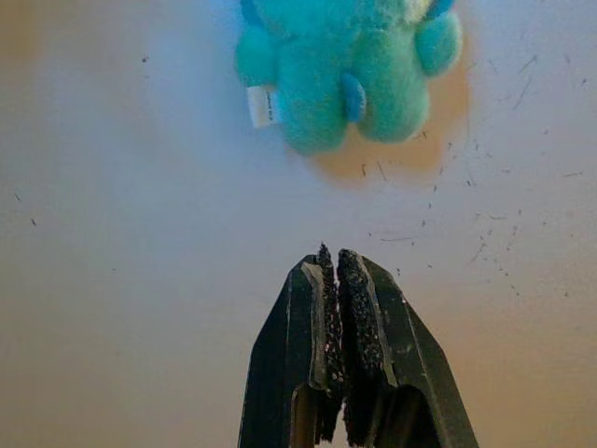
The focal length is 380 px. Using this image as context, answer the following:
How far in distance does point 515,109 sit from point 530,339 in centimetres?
15.1

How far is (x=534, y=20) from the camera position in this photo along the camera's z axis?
0.515 feet

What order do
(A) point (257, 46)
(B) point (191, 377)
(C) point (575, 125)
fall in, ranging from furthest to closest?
(B) point (191, 377), (C) point (575, 125), (A) point (257, 46)

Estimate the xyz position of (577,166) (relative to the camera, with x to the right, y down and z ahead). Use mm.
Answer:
(138, -26, 187)

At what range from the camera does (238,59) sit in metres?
0.159

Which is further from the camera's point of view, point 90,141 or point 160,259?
point 160,259

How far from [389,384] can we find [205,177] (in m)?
0.144

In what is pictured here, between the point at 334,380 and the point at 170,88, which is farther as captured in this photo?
the point at 170,88

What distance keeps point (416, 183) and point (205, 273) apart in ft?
0.409

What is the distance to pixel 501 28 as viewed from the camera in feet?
0.519

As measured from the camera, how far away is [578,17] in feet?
0.515

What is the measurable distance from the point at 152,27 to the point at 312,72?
2.75 inches

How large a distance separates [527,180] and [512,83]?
2.00 inches

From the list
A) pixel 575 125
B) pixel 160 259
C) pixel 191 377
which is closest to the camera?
pixel 575 125

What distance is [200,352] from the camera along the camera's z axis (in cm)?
24.2

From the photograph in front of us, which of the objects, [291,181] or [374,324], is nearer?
[374,324]

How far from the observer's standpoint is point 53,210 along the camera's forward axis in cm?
19.5

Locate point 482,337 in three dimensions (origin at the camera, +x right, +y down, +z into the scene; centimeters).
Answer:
(11.7, 7.5, 23.9)

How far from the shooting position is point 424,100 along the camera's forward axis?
159mm

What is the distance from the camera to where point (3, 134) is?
0.578 ft

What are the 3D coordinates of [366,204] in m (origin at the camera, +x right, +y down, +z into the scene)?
(0.035, -0.008, 0.196)

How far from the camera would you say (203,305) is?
0.225 metres

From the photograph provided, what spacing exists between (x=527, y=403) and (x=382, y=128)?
0.774ft
